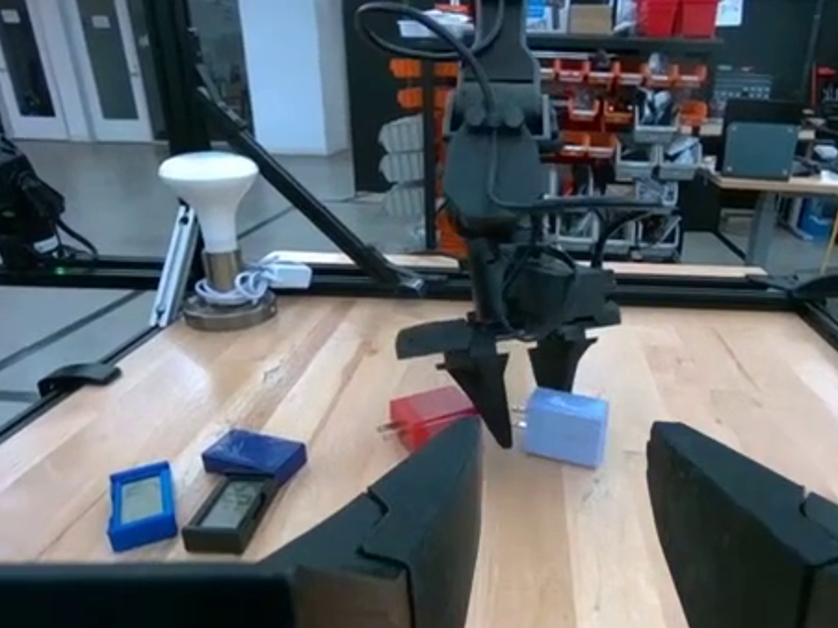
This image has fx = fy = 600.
(1) dist the pale blue block @ 565,430 to the red block @ 424,411 in cm? Just the number.
Solution: 10.6
(2) How wide should I open the fingers to get around the pale blue block @ 565,430 in cm? Just the number.
Solution: 5.8
(3) how far away is the pale blue block @ 565,430 from the camera in this shot
Give it in cm. Just the number.
Solution: 43.3
